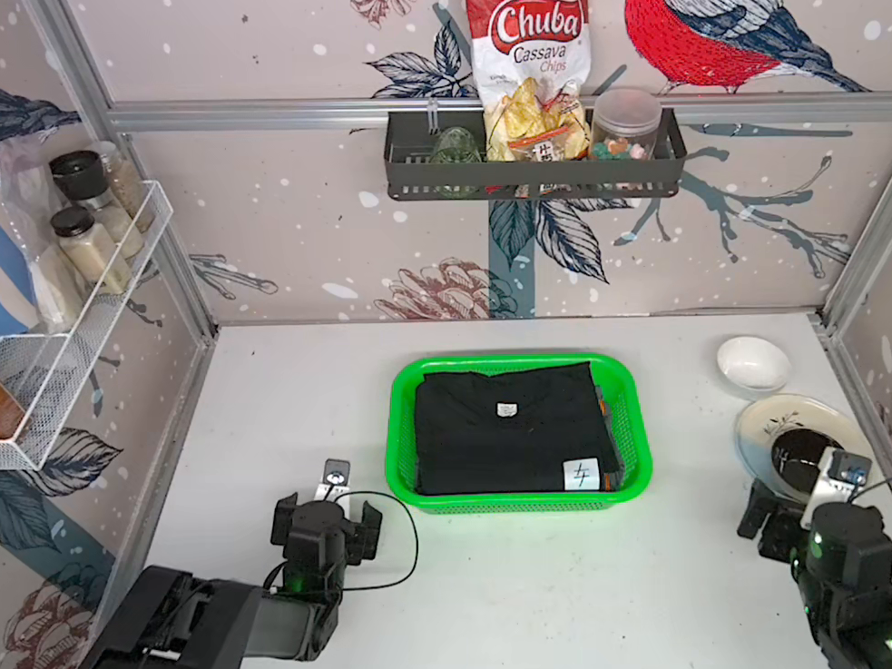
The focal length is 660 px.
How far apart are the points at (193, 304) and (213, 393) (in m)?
0.176
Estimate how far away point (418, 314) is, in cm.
126.9
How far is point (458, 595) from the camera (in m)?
0.904
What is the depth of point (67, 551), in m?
0.886
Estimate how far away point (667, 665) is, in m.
0.844
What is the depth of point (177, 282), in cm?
117.0
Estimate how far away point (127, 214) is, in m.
0.864
